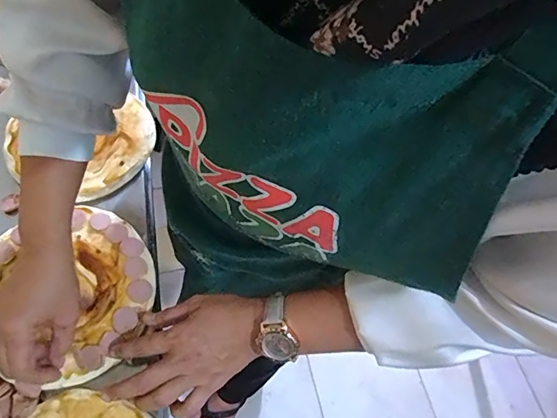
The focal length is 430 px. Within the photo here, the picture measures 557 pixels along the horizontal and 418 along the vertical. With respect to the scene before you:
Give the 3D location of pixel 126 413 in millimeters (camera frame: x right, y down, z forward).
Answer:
(-152, 203, 418)

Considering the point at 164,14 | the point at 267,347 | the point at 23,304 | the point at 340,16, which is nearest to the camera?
the point at 340,16

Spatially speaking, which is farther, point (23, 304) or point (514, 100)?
point (23, 304)

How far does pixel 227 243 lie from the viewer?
43.6 centimetres

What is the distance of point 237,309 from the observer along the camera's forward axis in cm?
42.2

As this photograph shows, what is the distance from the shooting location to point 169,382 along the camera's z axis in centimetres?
39.6

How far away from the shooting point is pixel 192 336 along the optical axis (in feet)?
1.347

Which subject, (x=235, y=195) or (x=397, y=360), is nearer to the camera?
(x=235, y=195)

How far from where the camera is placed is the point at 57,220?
1.215 feet

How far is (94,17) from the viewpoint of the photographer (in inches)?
12.75

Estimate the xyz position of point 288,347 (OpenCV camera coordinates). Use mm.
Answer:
(6, 122, 395)

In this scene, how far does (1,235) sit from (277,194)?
1.345ft

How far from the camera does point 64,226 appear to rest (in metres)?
0.377

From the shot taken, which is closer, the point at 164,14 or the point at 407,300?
the point at 164,14

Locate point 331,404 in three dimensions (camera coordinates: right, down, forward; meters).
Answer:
(0.138, 0.544, 1.263)

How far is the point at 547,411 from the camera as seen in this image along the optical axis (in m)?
1.382

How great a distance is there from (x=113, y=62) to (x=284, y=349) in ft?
1.009

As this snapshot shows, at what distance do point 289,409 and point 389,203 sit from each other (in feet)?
3.771

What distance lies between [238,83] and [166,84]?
2.46 inches

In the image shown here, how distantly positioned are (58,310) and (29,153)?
141 millimetres

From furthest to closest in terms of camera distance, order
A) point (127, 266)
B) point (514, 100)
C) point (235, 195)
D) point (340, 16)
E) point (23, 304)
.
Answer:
point (127, 266) > point (23, 304) > point (235, 195) > point (514, 100) > point (340, 16)

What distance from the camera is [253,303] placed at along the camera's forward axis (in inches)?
16.68

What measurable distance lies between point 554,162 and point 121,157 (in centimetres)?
48.7
